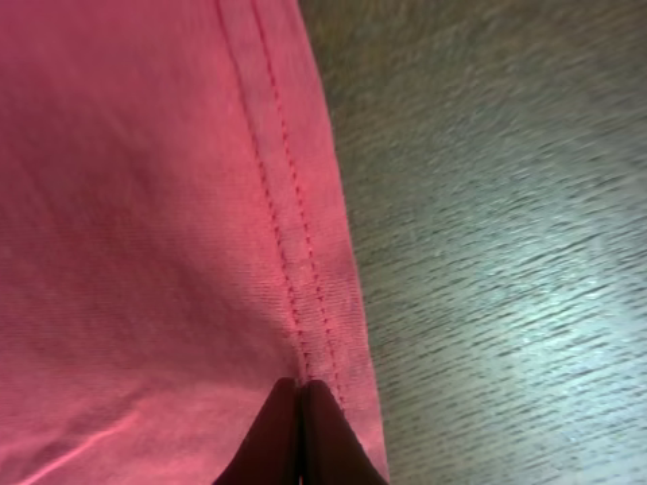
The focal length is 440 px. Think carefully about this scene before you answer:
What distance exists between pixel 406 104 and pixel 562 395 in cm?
8.6

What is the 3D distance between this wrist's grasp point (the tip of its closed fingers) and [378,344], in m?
0.024

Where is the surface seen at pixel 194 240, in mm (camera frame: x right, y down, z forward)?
(-27, 0, 91)

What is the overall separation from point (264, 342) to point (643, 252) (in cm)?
9.0

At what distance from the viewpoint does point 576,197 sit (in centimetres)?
9.9

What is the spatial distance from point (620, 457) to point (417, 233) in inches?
3.63

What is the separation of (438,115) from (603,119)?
3.5 cm

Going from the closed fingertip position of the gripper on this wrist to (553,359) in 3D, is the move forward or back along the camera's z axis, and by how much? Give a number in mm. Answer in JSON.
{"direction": "forward", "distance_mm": 18}

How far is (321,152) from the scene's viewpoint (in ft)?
0.291

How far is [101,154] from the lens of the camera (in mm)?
84

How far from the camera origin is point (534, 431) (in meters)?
0.120

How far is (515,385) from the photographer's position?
11.4 cm

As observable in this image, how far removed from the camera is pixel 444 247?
0.327 feet

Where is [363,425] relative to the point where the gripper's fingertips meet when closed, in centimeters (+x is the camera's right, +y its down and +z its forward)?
(1.5, 1.2, 1.7)

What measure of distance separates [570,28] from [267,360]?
9.4 centimetres

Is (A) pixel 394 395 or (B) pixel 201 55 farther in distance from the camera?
(A) pixel 394 395

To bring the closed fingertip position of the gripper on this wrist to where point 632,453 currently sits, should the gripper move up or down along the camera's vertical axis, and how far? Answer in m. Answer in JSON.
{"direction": "down", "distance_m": 0.024}

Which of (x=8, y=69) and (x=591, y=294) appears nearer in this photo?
(x=8, y=69)

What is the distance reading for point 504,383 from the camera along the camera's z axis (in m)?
0.114

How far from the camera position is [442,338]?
10.7 centimetres

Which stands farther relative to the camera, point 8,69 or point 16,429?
point 16,429

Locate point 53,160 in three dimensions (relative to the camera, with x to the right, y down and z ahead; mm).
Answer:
(-54, -16, 83)

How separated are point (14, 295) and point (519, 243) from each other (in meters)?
0.113

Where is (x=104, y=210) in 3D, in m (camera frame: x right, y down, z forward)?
(-0.045, -0.007, 0.088)

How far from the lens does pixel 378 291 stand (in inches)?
4.01
